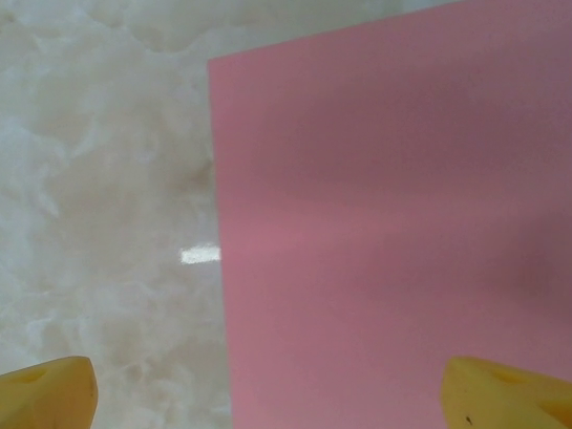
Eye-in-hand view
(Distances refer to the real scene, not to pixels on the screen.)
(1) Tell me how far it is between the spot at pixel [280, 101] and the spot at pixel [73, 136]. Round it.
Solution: 9cm
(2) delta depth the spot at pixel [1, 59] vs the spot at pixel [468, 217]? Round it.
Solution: 7cm
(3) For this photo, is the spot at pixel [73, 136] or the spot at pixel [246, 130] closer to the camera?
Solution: The spot at pixel [246, 130]
